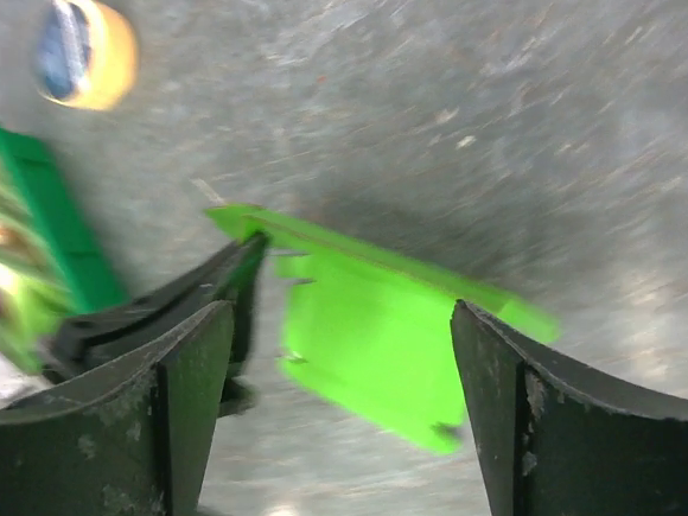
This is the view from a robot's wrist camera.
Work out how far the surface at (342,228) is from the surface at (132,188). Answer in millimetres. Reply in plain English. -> The distance separating the surface at (342,228) and the surface at (132,188) is roughly 247 mm.
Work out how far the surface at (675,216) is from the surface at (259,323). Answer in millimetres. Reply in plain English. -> The distance separating the surface at (675,216) and the surface at (259,323) is roughly 326 mm.
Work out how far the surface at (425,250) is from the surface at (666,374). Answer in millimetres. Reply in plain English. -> The distance separating the surface at (425,250) and the surface at (666,374) is roughly 173 mm.
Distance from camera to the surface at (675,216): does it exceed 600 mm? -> No
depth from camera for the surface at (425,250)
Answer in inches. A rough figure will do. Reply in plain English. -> The z-distance from the camera to the surface at (425,250) is 14 in.
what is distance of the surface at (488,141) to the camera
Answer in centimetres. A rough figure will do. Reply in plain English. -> The camera sees the surface at (488,141) at a depth of 32 cm.
